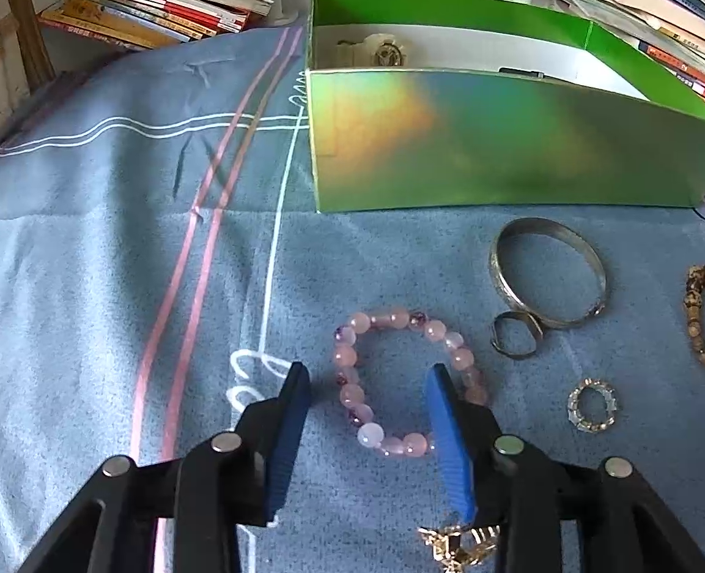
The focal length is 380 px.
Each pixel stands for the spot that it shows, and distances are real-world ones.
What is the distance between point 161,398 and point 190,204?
0.108 metres

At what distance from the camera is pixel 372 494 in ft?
0.352

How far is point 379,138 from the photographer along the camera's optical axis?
0.473 feet

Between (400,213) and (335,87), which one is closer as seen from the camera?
(335,87)

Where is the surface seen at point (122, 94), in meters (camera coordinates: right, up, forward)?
(-0.230, 0.187, 0.286)

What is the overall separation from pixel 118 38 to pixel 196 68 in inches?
7.05

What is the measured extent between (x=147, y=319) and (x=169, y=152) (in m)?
0.133

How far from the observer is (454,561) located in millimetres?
83

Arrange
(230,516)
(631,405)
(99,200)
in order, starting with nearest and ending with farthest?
(230,516) < (631,405) < (99,200)

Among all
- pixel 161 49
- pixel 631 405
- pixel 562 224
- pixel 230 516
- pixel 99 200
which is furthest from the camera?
pixel 161 49

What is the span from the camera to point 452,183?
0.548 feet

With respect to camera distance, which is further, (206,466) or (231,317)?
(231,317)

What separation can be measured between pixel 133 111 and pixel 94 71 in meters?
0.238

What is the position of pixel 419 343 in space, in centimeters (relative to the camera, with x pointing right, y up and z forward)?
(2.5, -2.1, 14.0)

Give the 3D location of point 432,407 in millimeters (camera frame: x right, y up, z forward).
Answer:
(24, -37, 108)

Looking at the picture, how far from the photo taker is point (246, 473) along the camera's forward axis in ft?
0.232

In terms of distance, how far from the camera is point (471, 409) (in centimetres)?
9.1

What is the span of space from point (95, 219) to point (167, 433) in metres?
0.141

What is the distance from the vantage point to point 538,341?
13.7cm

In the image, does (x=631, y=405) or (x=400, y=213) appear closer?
(x=631, y=405)

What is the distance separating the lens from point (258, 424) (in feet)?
0.286

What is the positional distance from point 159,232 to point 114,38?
1.278ft

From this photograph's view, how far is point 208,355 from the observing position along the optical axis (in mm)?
136
